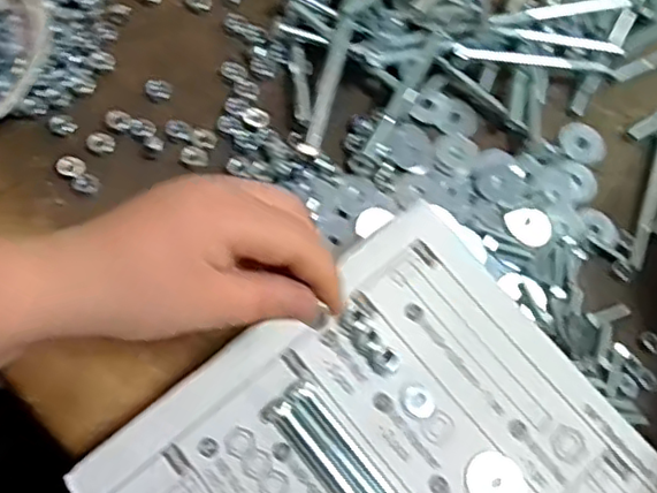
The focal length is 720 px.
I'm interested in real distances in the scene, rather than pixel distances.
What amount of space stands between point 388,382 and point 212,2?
0.28 meters

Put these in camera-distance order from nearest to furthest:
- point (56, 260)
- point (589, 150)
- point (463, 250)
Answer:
point (56, 260) < point (463, 250) < point (589, 150)

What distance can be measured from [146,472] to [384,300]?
150mm

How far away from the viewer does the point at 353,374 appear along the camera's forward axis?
374mm

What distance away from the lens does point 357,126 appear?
45.4 centimetres

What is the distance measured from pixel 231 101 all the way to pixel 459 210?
15.7 centimetres

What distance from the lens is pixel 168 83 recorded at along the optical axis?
0.45m

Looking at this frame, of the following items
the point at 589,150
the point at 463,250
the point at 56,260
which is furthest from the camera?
the point at 589,150

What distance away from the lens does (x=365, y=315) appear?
0.38 metres

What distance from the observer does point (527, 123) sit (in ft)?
1.50

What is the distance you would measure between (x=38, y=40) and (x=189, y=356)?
20.2 centimetres

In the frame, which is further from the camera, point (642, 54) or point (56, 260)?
point (642, 54)

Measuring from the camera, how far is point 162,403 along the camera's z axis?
350 mm

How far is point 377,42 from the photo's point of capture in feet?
1.46

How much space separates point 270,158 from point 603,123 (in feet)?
0.73

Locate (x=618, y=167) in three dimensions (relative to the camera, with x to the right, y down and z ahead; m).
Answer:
(0.186, -0.051, 0.477)

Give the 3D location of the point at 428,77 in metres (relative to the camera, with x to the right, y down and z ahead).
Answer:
(0.065, -0.110, 0.472)

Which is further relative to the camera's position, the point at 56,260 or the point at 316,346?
the point at 316,346

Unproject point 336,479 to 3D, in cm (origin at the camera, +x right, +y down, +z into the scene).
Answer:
(0.4, 11.5, 35.4)

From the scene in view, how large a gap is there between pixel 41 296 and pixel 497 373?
0.24 m

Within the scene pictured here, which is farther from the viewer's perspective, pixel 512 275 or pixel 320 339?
pixel 512 275

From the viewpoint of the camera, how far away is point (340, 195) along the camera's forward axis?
0.44 metres

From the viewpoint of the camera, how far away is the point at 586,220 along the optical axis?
0.46 meters
